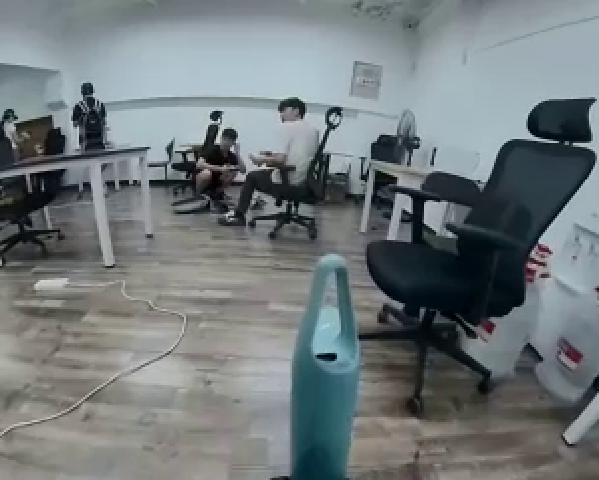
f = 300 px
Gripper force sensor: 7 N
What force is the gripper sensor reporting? 7 N.
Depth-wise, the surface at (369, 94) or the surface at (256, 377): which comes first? The surface at (256, 377)
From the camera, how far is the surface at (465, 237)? Roughly 0.75 metres
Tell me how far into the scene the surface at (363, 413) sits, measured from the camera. Roughly 0.91 metres
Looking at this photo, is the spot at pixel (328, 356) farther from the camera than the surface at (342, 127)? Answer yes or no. No
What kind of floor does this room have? Wood-look plank flooring.
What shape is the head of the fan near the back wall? Round.
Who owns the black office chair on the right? I can't tell from the photo who owns it.
